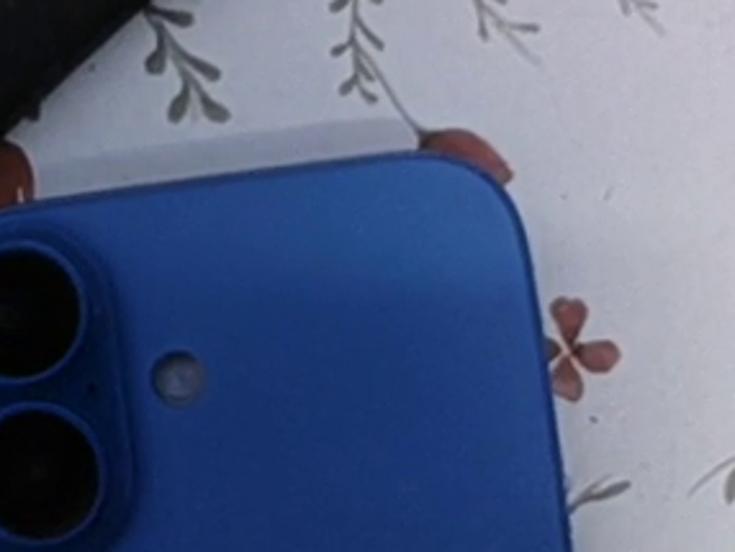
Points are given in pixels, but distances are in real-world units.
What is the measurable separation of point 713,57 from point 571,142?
0.026 metres

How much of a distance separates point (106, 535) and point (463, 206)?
0.177 ft

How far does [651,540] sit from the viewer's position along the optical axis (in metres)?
0.103

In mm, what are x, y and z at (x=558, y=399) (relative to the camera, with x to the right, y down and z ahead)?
(23, 15, 105)

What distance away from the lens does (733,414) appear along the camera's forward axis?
10.7 cm

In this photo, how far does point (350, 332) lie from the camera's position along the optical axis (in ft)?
0.315

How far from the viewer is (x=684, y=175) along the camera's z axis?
0.111 metres

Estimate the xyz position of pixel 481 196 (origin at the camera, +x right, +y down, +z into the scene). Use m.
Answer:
(0.013, -0.009, 0.100)

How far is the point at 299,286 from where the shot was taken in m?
0.096

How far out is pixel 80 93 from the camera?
4.10 inches

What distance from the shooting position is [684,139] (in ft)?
0.366

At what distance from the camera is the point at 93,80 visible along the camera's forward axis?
0.343ft

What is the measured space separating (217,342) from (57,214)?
2.3 cm

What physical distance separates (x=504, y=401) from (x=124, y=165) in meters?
0.053

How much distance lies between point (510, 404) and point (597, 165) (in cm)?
3.4

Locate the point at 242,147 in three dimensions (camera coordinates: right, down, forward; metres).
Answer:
(-0.015, -0.016, 0.105)

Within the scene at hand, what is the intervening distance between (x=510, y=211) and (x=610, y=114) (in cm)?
2.3

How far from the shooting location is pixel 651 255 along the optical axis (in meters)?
0.109
